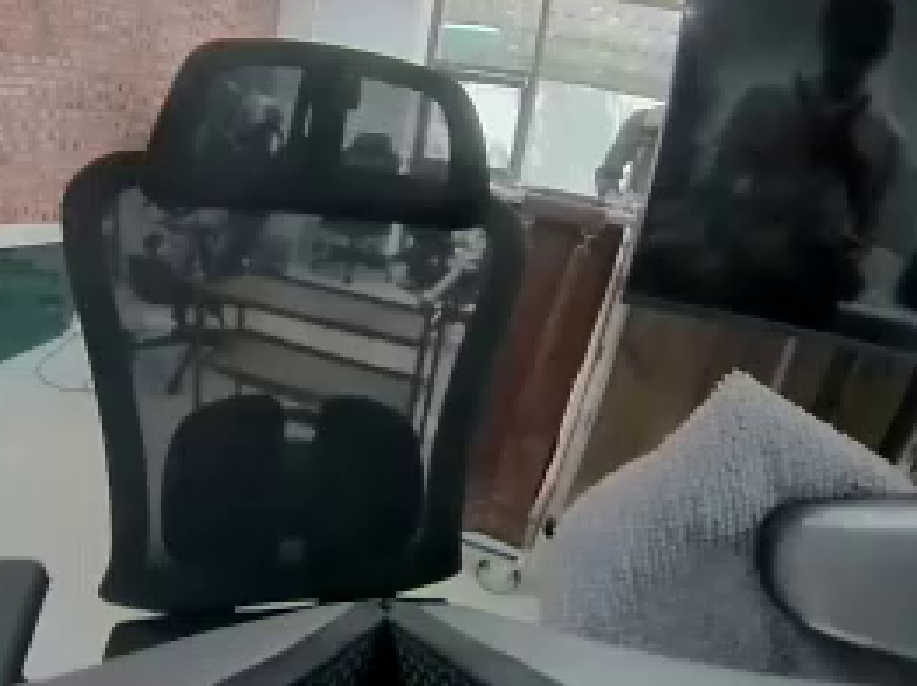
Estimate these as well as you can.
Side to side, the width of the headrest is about 162 mm.
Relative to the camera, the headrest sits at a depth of 462 mm.
